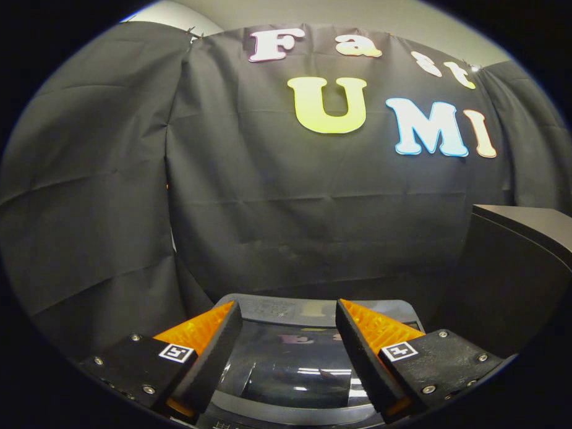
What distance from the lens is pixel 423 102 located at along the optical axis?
1.948 feet

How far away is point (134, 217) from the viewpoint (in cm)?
50.5

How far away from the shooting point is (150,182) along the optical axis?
0.555 meters

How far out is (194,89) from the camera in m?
0.601

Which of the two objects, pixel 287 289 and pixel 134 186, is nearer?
pixel 134 186

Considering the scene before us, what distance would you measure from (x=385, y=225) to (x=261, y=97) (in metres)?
0.748

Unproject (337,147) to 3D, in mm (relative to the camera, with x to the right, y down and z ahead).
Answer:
(190, -290, 705)

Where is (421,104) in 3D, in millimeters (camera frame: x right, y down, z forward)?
(576, -555, 600)

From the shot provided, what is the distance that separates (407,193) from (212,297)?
91.4 cm

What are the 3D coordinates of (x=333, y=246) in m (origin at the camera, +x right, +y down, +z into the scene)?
(0.181, 0.139, 0.749)

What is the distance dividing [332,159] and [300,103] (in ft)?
0.955

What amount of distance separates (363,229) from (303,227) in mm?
228

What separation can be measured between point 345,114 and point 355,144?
149 millimetres

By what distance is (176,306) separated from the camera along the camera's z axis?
0.581 metres

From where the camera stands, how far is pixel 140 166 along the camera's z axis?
0.519 metres

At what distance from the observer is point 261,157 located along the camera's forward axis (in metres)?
0.698

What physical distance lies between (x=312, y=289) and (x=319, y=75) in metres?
1.041

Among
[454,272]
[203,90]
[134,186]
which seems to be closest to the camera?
[134,186]

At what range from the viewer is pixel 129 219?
1.605 ft

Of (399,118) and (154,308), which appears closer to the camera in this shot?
(154,308)

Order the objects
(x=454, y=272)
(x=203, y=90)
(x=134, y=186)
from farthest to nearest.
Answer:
(x=454, y=272) > (x=203, y=90) > (x=134, y=186)

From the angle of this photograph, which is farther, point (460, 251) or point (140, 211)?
point (460, 251)

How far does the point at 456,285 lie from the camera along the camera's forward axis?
663mm
